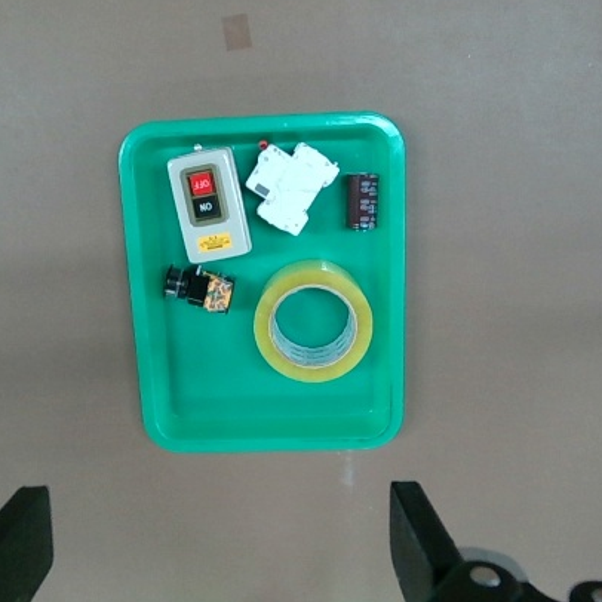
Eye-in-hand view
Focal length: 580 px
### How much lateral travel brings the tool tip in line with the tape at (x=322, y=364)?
0.070 metres right

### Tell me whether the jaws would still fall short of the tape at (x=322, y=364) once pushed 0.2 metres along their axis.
yes

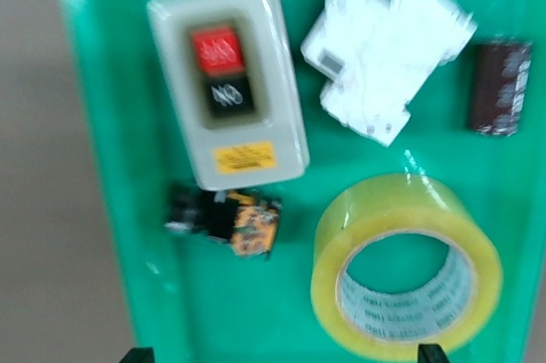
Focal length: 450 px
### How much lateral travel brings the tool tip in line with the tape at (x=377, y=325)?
0.049 metres right

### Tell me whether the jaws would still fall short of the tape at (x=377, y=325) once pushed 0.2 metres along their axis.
no

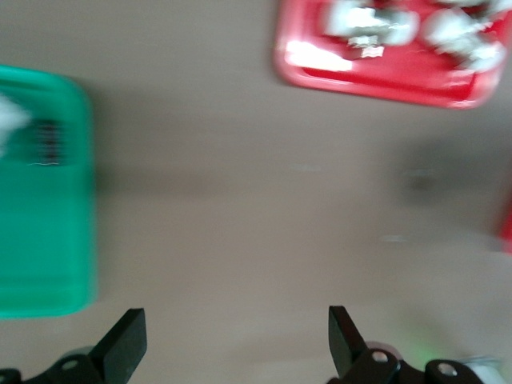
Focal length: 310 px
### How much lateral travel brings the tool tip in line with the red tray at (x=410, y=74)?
0.235 metres right

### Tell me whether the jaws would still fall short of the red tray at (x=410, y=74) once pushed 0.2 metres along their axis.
yes

